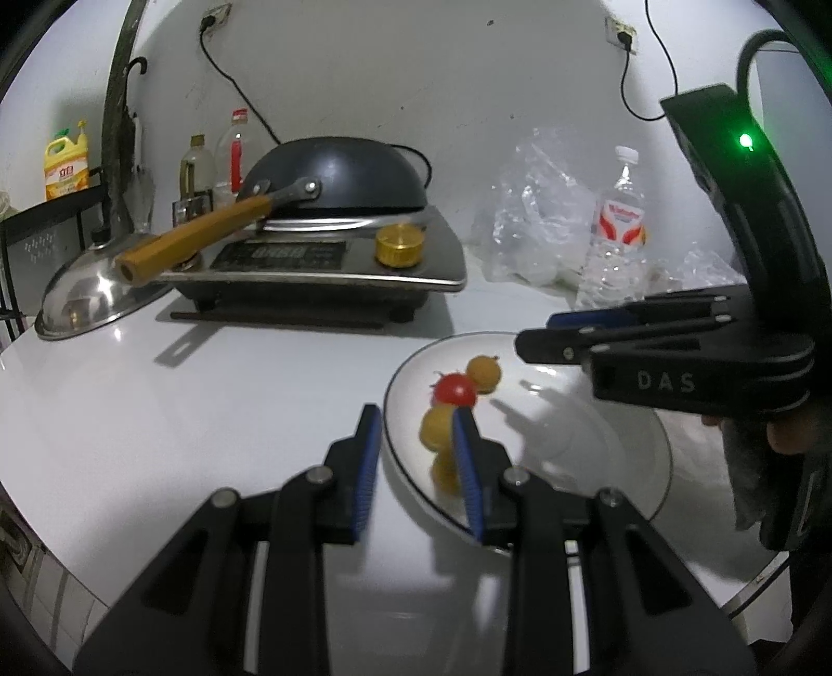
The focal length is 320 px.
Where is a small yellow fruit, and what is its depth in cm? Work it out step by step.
Position in the image: (483, 369)
Edge pixels: (475, 357), (496, 388)
Size in pixels = sqrt((496 - 475)^2 + (388 - 357)^2) = 37 px
True size: about 2.6 cm
Depth = focal length * true size / size in pixels = 320 * 2.6 / 37 = 22.5 cm
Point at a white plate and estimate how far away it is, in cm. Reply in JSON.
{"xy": [582, 442], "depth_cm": 17.7}
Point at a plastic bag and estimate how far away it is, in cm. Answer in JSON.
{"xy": [530, 231], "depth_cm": 39.9}
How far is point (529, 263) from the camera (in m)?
0.43
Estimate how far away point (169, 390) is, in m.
0.19
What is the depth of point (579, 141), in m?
0.53
